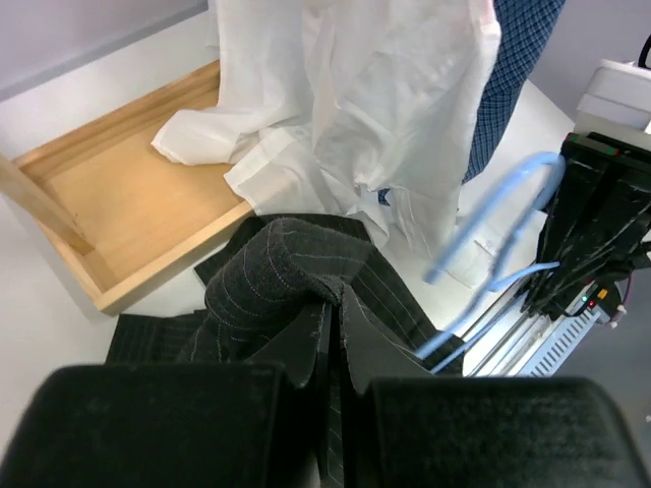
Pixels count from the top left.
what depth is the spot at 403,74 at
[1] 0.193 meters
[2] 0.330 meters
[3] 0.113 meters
2
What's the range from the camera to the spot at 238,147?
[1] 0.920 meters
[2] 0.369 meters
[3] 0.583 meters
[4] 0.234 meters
3
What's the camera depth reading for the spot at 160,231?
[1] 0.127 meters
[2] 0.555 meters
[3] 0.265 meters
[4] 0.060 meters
2
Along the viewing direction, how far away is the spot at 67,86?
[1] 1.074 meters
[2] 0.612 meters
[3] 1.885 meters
2
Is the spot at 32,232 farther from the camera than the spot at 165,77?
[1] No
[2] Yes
1
